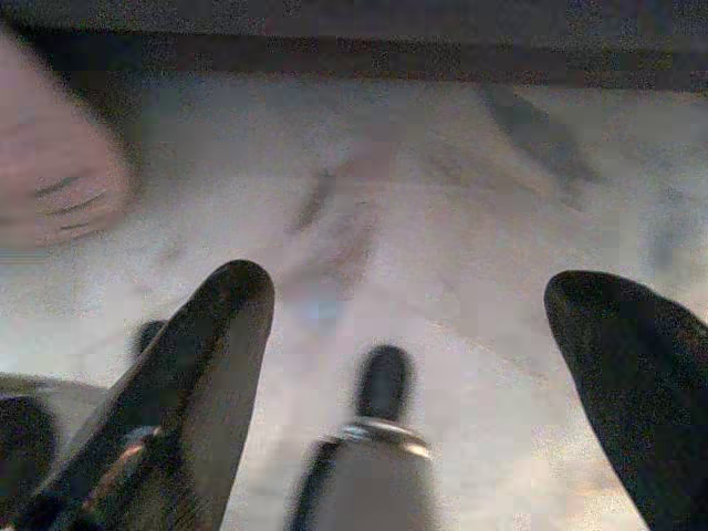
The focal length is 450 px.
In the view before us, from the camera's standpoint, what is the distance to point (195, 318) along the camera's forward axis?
0.236 feet

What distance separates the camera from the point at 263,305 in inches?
3.78

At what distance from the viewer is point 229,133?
78.5 centimetres

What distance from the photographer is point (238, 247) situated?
2.239 feet

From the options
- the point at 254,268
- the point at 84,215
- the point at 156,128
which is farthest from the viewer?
the point at 156,128

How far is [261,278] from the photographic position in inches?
3.75

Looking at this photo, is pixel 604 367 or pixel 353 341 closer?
pixel 604 367

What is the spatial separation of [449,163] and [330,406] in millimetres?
393

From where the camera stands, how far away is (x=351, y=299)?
63.7cm

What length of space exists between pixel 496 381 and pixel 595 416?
55.5 centimetres

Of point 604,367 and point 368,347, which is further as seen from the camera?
point 368,347

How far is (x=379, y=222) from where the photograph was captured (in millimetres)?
652

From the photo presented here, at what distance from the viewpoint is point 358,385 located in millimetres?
619

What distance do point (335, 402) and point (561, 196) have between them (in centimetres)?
43.7

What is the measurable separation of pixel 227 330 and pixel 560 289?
6.9 centimetres

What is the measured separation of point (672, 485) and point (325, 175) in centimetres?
65.2

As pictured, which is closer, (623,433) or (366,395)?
(623,433)

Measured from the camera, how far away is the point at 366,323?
0.630 metres

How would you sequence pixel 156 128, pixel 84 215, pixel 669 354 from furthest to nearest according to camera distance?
pixel 156 128 → pixel 84 215 → pixel 669 354

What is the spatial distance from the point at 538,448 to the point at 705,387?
2.004 ft

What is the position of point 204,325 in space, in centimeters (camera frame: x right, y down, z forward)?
(-2.4, 1.0, 7.0)

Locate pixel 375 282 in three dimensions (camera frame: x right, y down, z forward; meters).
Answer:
(0.030, 0.031, 0.637)

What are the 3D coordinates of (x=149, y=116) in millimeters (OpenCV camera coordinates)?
(-382, -269, 829)
